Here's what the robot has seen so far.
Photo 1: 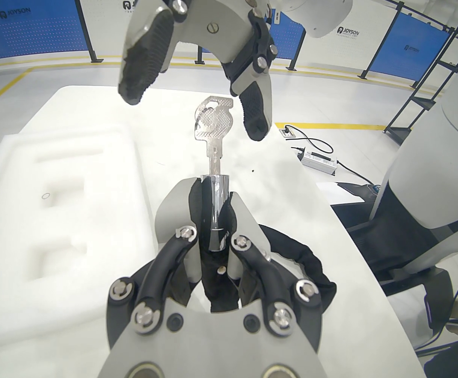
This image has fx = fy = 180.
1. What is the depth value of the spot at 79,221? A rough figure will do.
Maybe 20 cm.
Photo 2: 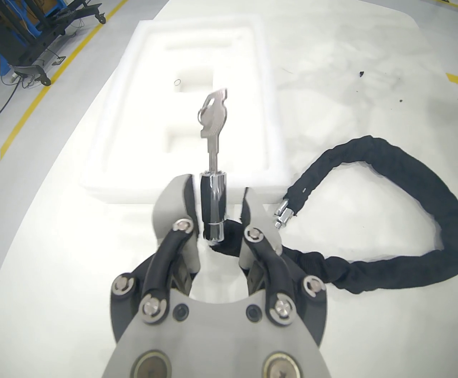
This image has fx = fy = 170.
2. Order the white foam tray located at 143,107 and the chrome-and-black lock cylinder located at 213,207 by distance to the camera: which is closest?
Closer: the chrome-and-black lock cylinder
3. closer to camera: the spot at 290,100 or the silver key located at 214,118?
Going with the silver key located at 214,118.
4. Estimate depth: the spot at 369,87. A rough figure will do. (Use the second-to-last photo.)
It's about 312 cm away.
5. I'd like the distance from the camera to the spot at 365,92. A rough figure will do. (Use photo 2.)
Close to 24 cm.
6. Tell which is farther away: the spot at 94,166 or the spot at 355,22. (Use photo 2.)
The more distant is the spot at 355,22.
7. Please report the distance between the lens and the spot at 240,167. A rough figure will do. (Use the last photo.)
Roughly 16 cm from the viewpoint.
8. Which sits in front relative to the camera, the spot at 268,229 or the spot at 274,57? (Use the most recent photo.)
The spot at 268,229.
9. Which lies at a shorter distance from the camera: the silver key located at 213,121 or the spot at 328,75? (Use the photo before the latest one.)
The closer one is the silver key located at 213,121.
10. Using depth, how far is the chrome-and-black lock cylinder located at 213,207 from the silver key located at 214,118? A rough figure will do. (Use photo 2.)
Roughly 6 cm in a straight line.
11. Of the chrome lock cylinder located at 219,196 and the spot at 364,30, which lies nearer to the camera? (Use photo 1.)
Looks like the chrome lock cylinder located at 219,196.
